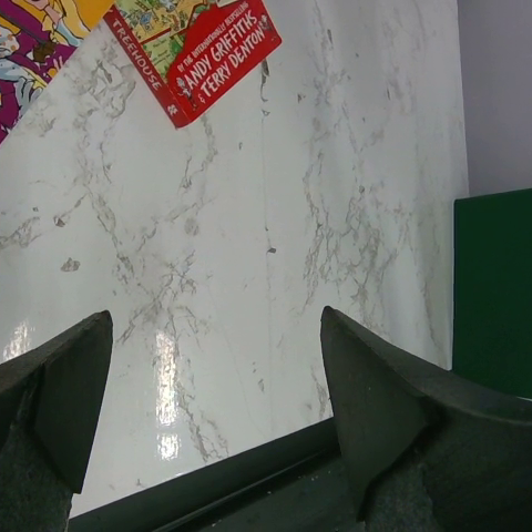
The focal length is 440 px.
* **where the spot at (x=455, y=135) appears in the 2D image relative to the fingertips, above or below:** above
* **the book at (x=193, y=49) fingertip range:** 0.22 metres
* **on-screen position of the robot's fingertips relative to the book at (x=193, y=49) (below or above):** below
